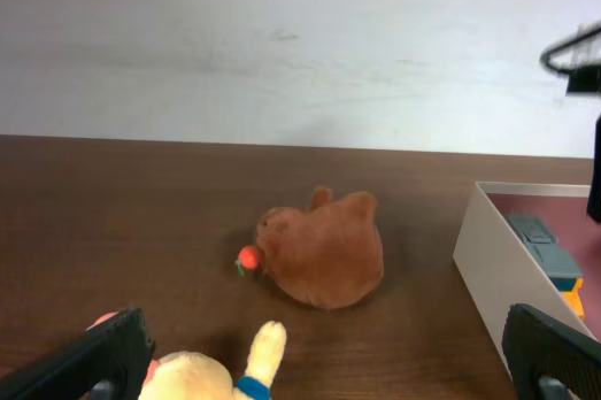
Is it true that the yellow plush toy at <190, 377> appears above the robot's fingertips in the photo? No.
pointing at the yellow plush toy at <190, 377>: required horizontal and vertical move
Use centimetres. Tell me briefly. Approximately 7.4 cm to the left and 10.3 cm down.
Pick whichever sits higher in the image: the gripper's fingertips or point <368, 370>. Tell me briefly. In the image, the gripper's fingertips appear higher than point <368, 370>.
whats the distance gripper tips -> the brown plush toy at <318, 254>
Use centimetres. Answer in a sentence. That's about 20.3 cm.
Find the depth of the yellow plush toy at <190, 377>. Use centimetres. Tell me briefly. Close to 19.8 cm.
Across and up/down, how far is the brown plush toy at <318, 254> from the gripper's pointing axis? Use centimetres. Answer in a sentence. The in-plane displacement from the gripper axis to the brown plush toy at <318, 254> amounts to 0.9 cm to the left and 10.2 cm down.
